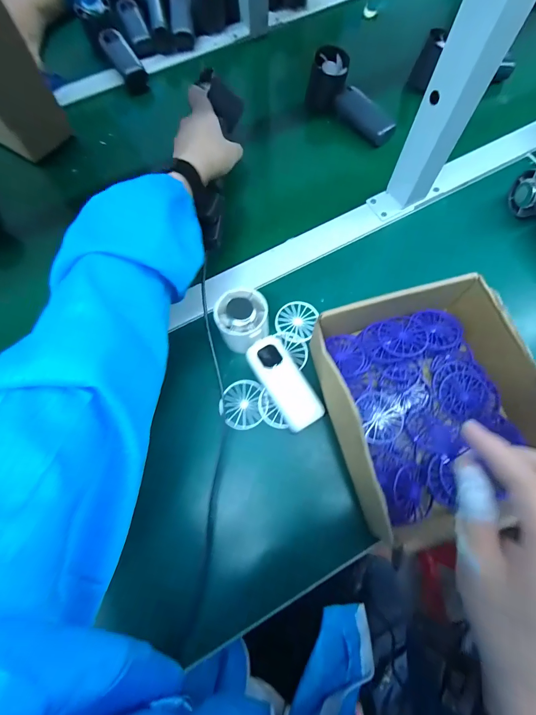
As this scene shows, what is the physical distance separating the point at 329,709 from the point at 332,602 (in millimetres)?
105

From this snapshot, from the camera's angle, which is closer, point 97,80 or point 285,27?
point 97,80

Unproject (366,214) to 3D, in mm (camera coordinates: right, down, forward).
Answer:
(129, -187, 421)

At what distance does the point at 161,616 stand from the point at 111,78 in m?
0.747

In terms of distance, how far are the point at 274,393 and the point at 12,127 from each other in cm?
48.4

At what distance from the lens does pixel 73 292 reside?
0.223 meters

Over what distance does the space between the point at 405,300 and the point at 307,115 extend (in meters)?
0.360

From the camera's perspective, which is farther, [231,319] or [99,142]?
[99,142]

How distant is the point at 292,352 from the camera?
0.359 metres

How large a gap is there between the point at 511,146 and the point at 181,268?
50.6cm

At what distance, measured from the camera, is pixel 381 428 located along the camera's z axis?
32.0 centimetres

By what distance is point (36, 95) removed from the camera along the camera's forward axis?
425 millimetres

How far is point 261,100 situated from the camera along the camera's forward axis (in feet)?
2.185

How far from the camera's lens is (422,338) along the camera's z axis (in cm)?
34.3

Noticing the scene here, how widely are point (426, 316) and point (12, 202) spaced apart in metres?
0.604

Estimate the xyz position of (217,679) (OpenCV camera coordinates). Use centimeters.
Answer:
(-5.7, 36.0, 36.0)

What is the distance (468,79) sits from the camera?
0.926 feet

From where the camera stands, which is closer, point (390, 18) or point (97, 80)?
point (97, 80)

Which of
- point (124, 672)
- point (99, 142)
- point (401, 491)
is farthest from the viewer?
point (99, 142)

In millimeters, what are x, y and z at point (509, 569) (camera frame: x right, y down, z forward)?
(124, 109, 165)

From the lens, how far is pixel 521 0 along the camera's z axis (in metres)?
0.241

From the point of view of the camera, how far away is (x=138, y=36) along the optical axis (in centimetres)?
53.9

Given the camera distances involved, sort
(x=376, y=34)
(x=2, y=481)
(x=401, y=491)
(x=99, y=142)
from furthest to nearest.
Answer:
(x=376, y=34) → (x=99, y=142) → (x=401, y=491) → (x=2, y=481)
